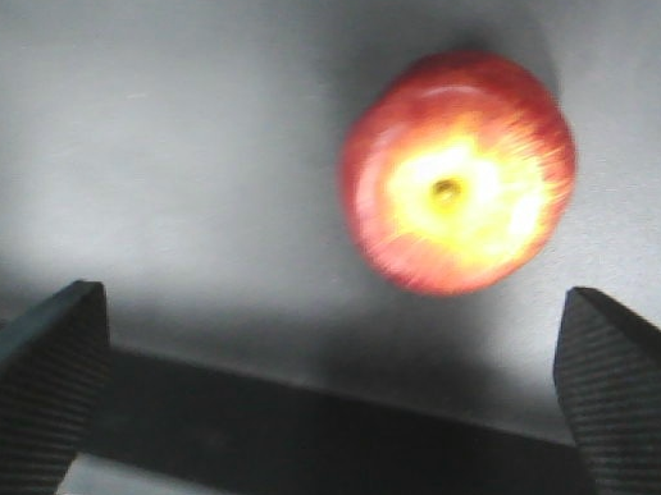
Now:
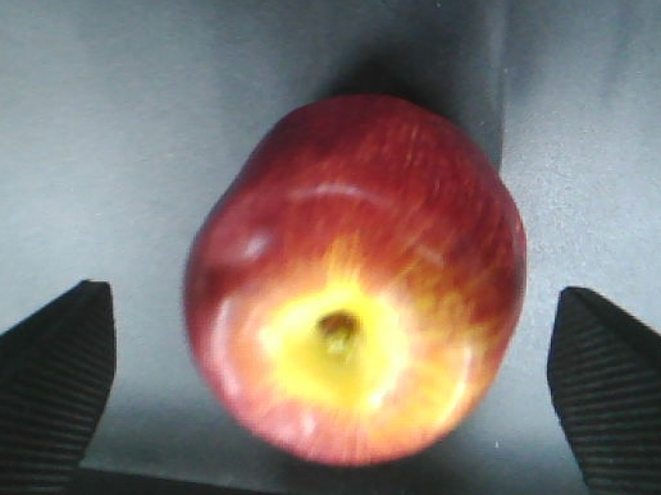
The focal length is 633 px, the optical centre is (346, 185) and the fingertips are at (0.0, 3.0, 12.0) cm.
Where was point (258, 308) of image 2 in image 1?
[399, 161]
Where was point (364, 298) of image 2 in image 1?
[476, 155]
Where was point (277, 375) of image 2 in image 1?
[406, 210]
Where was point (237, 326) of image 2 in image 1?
[383, 173]
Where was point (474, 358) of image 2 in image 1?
[543, 206]
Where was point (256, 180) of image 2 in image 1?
[406, 83]
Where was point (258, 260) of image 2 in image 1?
[404, 128]
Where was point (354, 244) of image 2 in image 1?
[473, 119]
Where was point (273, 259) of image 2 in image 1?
[415, 127]
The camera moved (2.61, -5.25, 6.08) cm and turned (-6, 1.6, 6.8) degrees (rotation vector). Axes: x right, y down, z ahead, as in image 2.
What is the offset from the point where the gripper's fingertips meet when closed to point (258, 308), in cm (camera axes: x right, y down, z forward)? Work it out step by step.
Same point in image 1: (399, 161)
Lens distortion: small
With the camera's turn undone = (399, 161) rotated by (6, -1.6, -6.8) degrees = (375, 89)
Parallax in y = 89 − 308 = -219 px
Pixels from centre = 89 − 185 = -96 px
Depth = (focal length × move down − pixels from centre × move ahead) / parallax = (633 × (-5.25) − (-96) × 6.08) / (-219) = (-3323.25 − (-583.68)) / (-219) = -2739.57 / (-219) = 12.5 cm
Right of the camera = (x − centre x) × depth / focal length = (258 − 346) × 12.5 / 633 = -1.7 cm
Down from the camera = (y − centre y) × depth / focal length = (308 − 185) × 12.5 / 633 = 2.4 cm
From the fingertips = (right, down, depth) − fingertips = (-1.7, 2.4, 12.5) − (0.0, 3.0, 12.0) = (-1.7, -0.6, 0.5) cm
Between the fingers? maybe
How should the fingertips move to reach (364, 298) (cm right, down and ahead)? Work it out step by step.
Same point in image 1: (476, 155)
Lens distortion: small
With the camera's turn undone = (476, 155) rotated by (6, -1.6, -6.8) degrees = (451, 74)
Parallax in y = 74 − 298 = -224 px
Pixels from centre = 74 − 185 = -111 px
Depth = (focal length × move down − pixels from centre × move ahead) / parallax = (633 × (-5.25) − (-111) × 6.08) / (-224) = (-3323.25 − (-674.88)) / (-224) = -2648.37 / (-224) = 11.8 cm
Right of the camera = (x − centre x) × depth / focal length = (364 − 346) × 11.8 / 633 = 0.3 cm
Down from the camera = (y − centre y) × depth / focal length = (298 − 185) × 11.8 / 633 = 2.1 cm
From the fingertips = (right, down, depth) − fingertips = (0.3, 2.1, 11.8) − (0.0, 3.0, 12.0) = (0.3, -0.9, -0.2) cm
Between the fingers? yes
